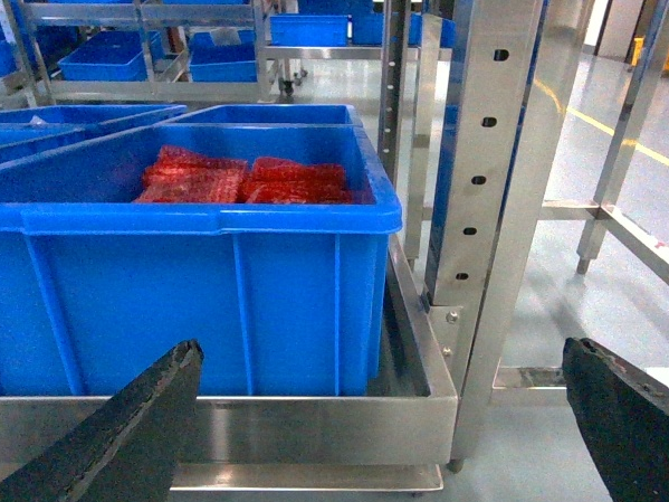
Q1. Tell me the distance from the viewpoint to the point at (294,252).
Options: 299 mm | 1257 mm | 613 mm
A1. 299 mm

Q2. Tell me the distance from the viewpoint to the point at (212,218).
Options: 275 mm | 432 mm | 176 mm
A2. 275 mm

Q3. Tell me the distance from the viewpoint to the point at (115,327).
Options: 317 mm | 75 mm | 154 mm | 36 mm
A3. 317 mm

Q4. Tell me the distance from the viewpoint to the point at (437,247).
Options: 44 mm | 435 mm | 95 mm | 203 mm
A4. 435 mm

